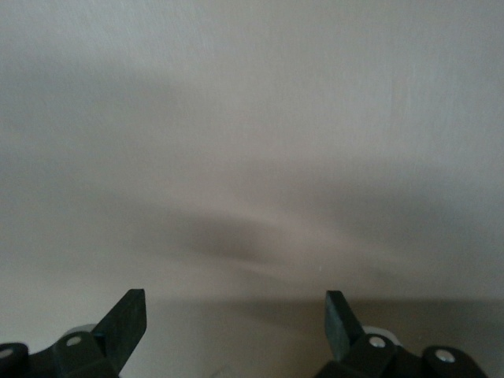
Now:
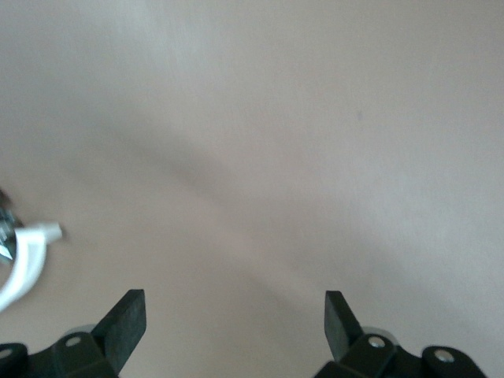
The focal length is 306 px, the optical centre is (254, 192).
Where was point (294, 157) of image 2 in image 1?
out of view
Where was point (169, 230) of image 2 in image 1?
[48, 84]
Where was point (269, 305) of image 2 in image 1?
[247, 157]
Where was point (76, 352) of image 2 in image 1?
on the gripper
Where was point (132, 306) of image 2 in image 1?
on the gripper
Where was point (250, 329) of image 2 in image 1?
[234, 207]
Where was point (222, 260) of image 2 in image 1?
[145, 105]
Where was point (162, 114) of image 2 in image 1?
out of view
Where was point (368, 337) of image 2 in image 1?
on the gripper
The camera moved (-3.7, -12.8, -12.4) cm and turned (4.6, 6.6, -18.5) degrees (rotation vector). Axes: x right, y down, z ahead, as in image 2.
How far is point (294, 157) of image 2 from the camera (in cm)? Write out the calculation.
Match in image 1: out of view, so can't triangulate
Depth ~ 28.5 cm
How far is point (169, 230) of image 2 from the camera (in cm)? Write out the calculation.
Match in image 1: (48, 84)
Lens distortion: small
Without the rotation = (48, 84) rotated by (-4.6, -6.6, 18.5) degrees = (46, 36)
Shift in y = 36 - 230 = -194 px
Pixels from centre = 36 - 192 = -156 px
Depth = (focal length * move down - pixels from centre * move ahead) / shift = (306 * (-12.8) - (-156) * (-12.4)) / (-194) = (-3916.8 - 1934.4) / (-194) = -5851.2 / (-194) = 30.2 cm
